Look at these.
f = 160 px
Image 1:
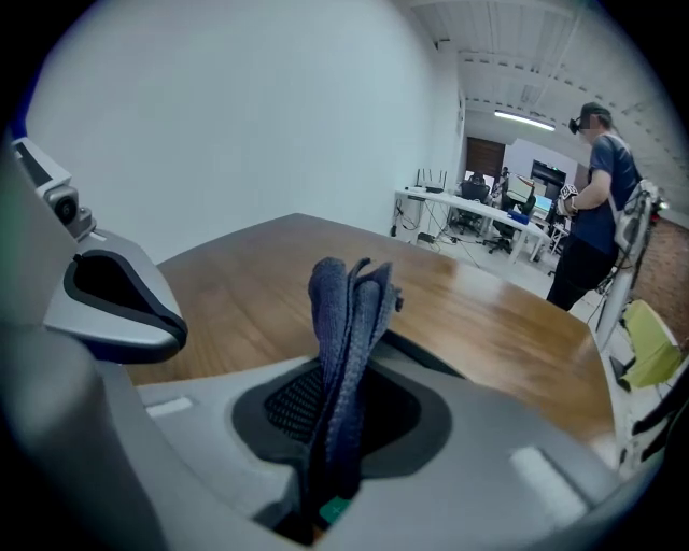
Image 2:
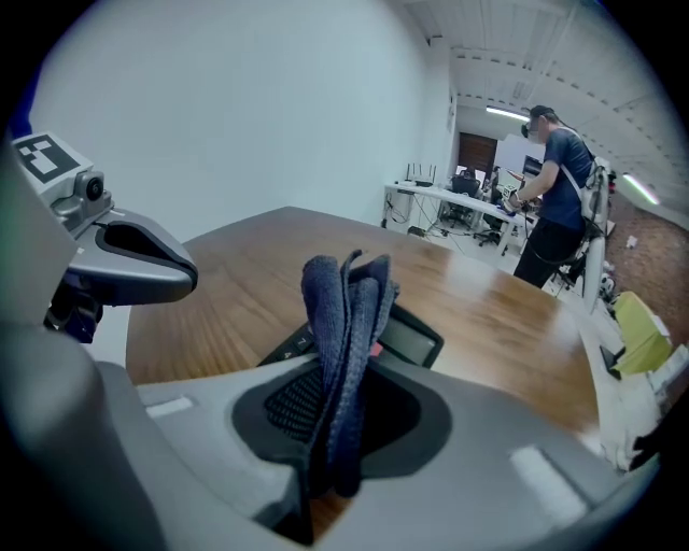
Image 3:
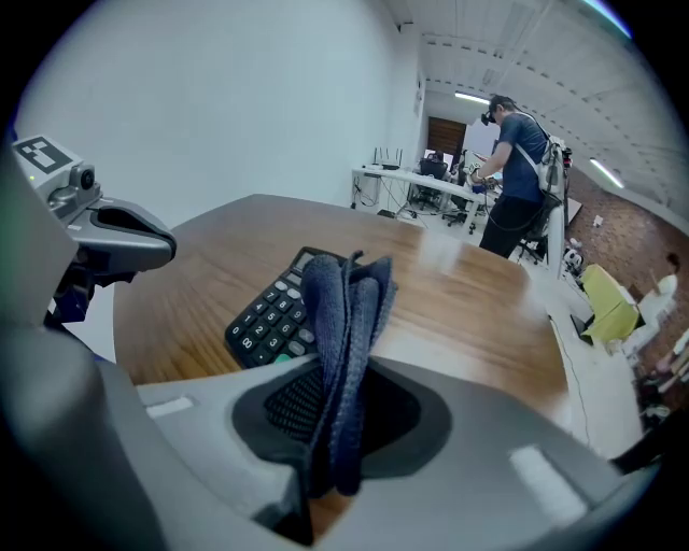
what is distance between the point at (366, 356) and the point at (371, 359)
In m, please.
0.004 meters

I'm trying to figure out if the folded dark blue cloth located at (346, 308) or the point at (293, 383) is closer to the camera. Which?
the point at (293, 383)

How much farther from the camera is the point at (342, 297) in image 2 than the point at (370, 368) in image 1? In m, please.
0.024 meters

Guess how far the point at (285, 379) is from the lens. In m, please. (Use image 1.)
0.064 meters

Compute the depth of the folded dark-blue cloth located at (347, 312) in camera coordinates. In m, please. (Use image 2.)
0.103 meters

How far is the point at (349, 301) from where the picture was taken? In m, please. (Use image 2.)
0.107 meters

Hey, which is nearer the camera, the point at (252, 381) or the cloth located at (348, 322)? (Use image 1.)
the point at (252, 381)

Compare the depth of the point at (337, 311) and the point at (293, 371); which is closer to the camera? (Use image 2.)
the point at (293, 371)

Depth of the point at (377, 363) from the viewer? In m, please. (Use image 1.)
0.087 meters

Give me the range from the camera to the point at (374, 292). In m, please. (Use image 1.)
0.116 meters

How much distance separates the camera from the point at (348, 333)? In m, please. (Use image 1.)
0.099 meters

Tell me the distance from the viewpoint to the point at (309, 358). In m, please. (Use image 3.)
0.091 meters

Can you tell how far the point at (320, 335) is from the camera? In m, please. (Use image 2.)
0.099 meters

